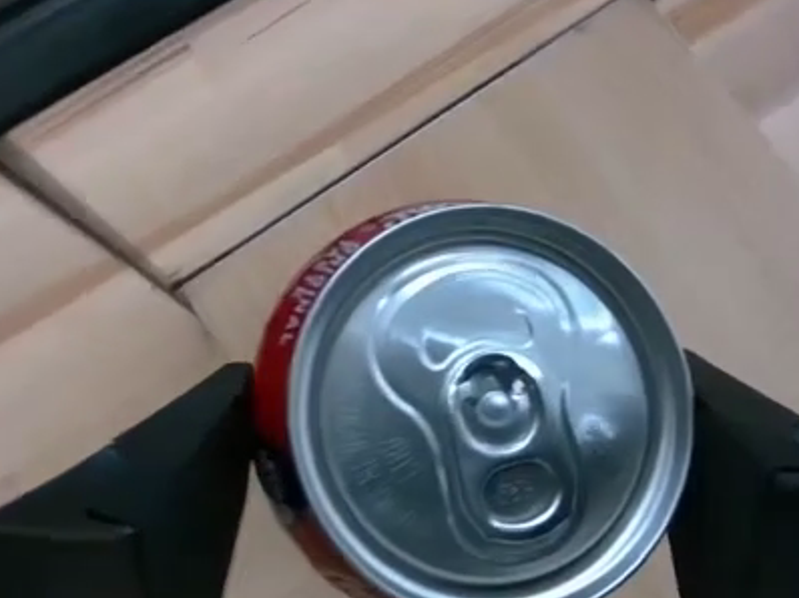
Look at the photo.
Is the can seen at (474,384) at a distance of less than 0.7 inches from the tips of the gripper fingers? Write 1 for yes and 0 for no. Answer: 0
